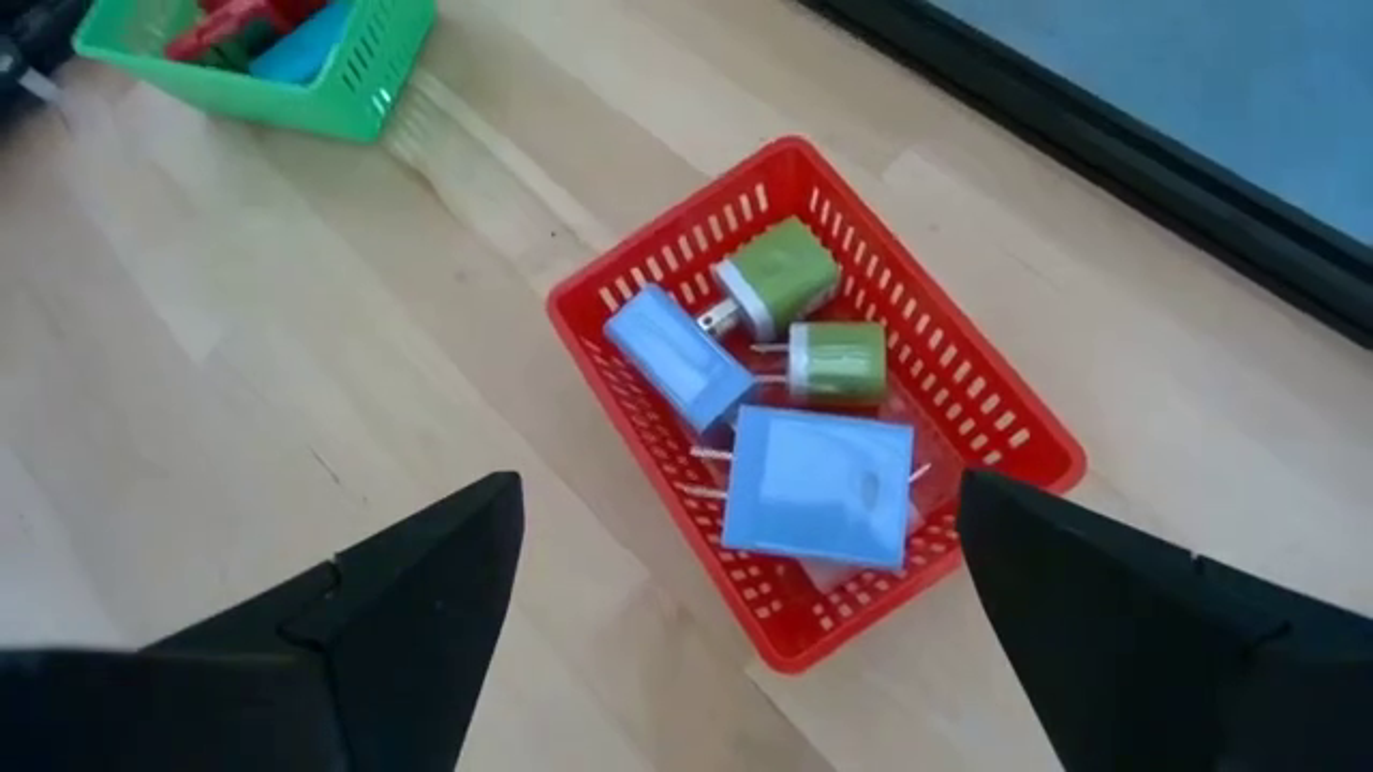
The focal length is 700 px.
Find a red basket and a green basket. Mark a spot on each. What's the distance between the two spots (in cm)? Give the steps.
Red basket: at (827, 387), depth: about 25.3 cm
Green basket: at (256, 50), depth: about 37.4 cm
Gap in the image plane: about 33.7 cm
Depth gap = 37.4 - 25.3 = 12.1 cm
Distance = sqrt(gap in the image plane^2 + depth gap^2) = sqrt(33.7^2 + 12.1^2) = 35.8 cm
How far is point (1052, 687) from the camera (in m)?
0.085
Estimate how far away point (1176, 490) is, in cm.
25.0
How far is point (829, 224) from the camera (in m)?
0.262
